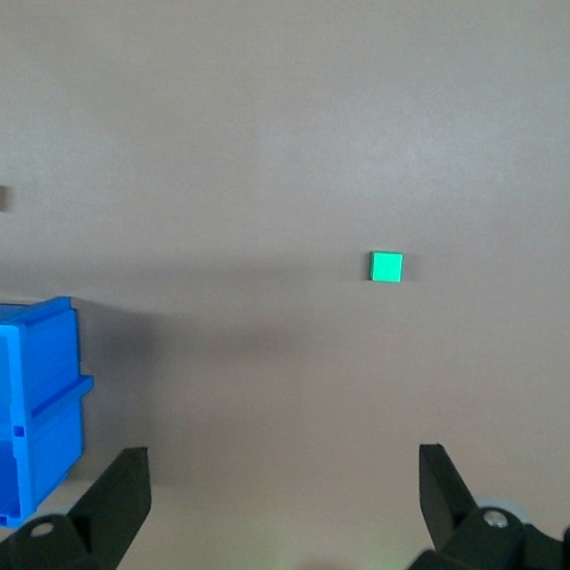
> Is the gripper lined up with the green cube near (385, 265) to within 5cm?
no
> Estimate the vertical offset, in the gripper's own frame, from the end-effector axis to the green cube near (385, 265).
It's 38mm up.
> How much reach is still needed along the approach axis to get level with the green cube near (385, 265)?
Looks like 425mm.
